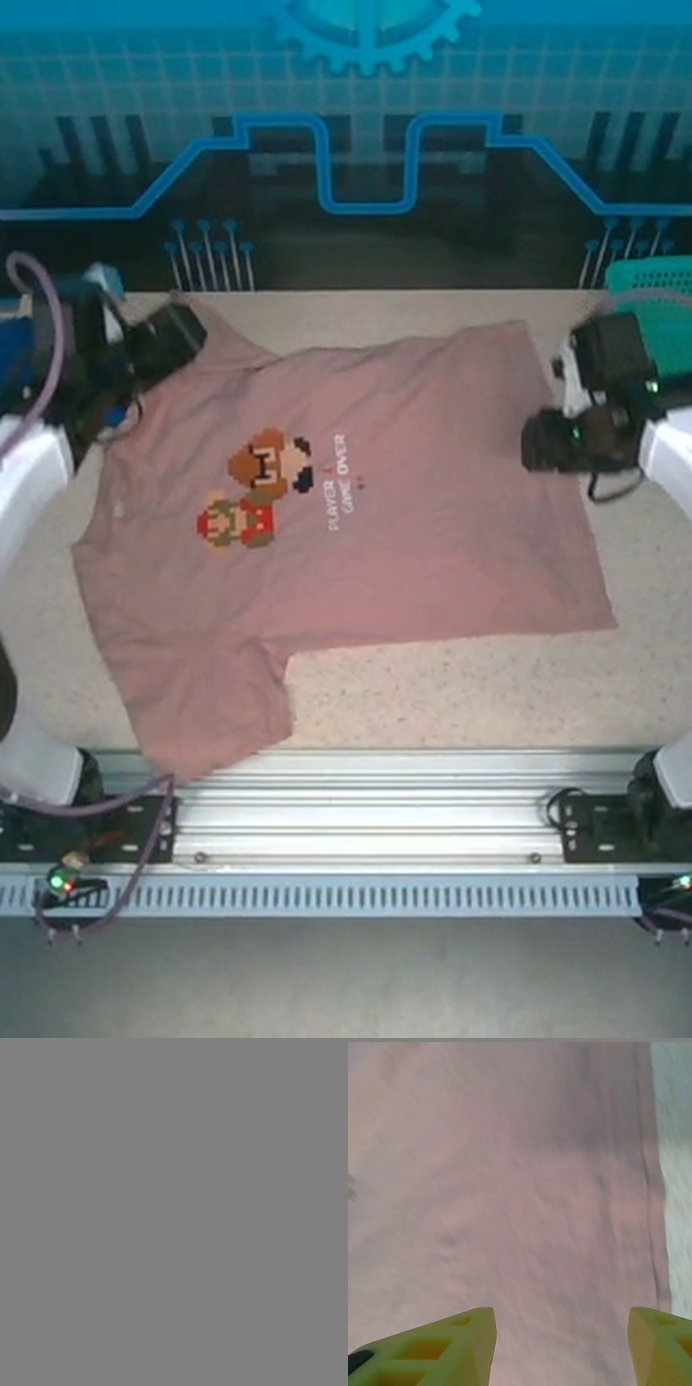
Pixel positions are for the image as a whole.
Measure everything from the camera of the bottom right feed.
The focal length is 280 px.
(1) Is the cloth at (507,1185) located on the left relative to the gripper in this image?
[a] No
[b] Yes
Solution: b
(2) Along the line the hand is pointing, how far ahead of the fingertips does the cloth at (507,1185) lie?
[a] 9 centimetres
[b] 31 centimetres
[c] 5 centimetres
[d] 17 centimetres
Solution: d
